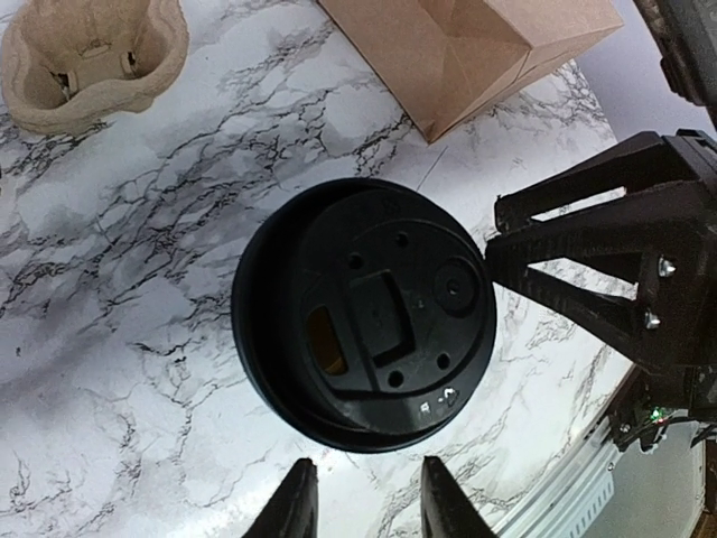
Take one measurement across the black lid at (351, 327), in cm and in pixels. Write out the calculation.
True size: about 8.0 cm
Edges: (272, 407), (456, 223)
Apparent size = sqrt((456 - 272)^2 + (407 - 223)^2) = 260 px
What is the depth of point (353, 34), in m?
0.25
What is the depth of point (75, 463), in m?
0.15
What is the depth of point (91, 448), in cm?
15.5
